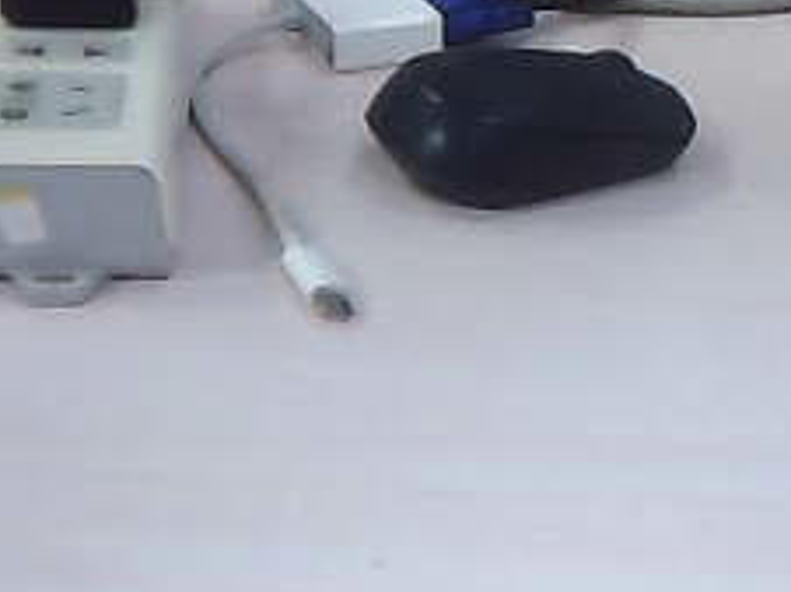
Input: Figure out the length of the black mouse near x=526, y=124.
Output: 9.6cm.
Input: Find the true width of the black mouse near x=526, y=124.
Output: 4.5cm.
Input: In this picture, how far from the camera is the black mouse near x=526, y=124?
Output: 44.0cm.
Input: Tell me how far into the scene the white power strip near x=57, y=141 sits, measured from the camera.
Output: 38.4cm.
